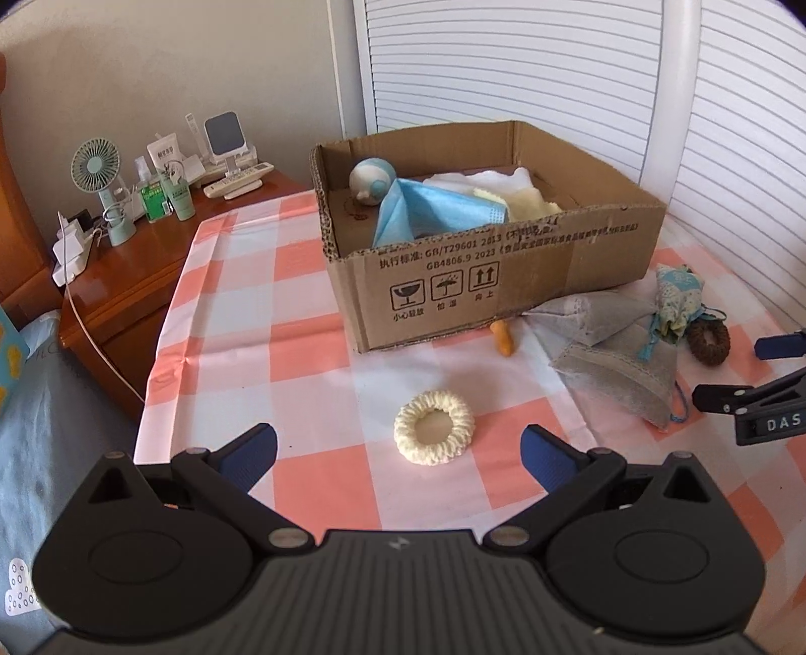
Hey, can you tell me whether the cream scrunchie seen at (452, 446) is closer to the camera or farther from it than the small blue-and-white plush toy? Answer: Closer.
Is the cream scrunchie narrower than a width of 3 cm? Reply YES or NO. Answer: NO.
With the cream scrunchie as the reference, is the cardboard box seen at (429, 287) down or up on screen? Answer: Up.
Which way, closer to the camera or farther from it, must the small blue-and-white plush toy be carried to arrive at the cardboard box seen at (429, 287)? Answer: Closer.
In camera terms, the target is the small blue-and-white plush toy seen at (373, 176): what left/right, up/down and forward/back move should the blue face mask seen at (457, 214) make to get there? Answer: Left 6.6 cm, then up 5.9 cm, then forward 6.2 cm.
